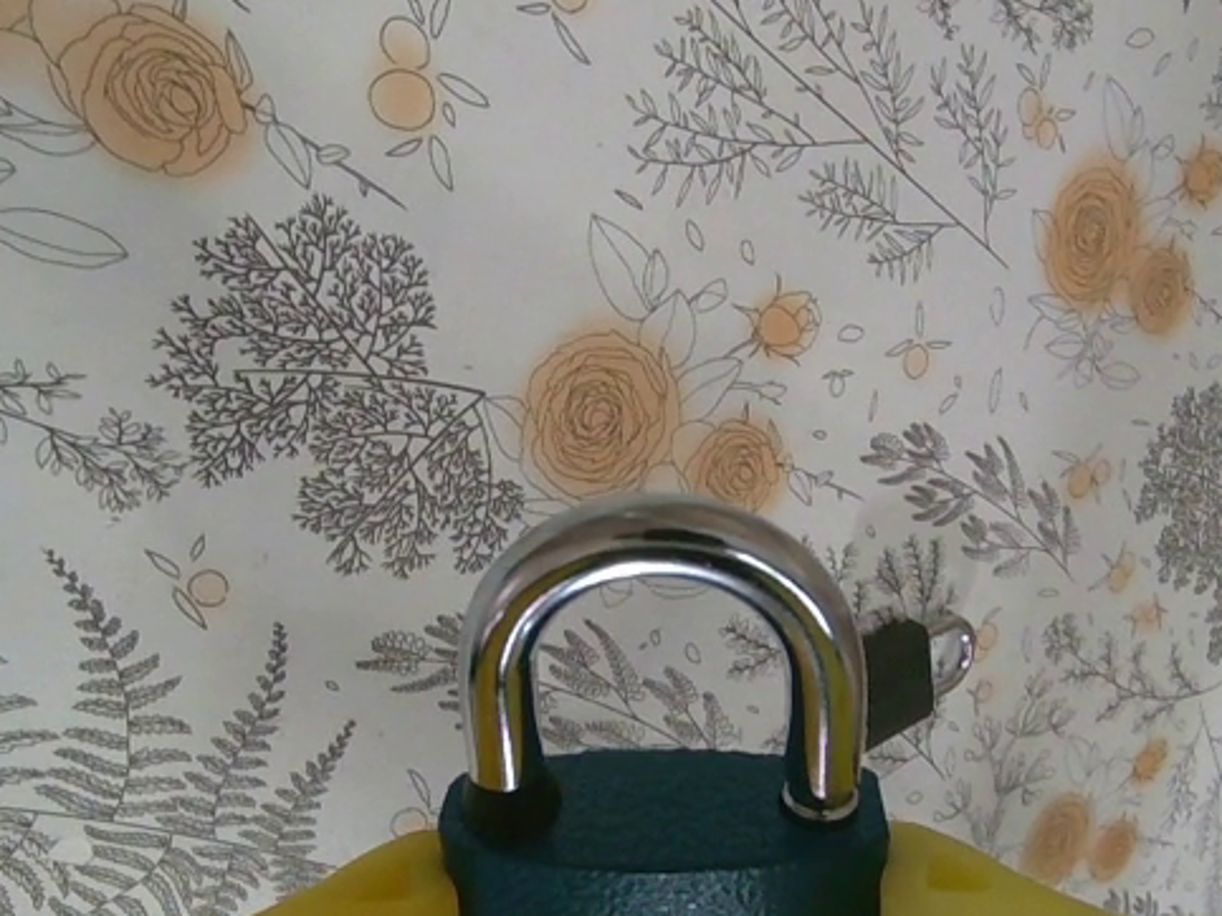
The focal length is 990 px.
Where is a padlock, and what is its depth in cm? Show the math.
Location: (669, 909)
Edges: (441, 813), (884, 813)
Size in the image = 884 - 441 = 443 px
Real size ≈ 3.9 cm
Depth = focal length * real size / size in the image = 990 * 3.9 / 443 = 8.7 cm
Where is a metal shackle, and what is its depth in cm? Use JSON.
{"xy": [691, 540], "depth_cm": 7.5}
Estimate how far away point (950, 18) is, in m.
0.251
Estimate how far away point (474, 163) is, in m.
0.199
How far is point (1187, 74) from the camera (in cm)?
30.3
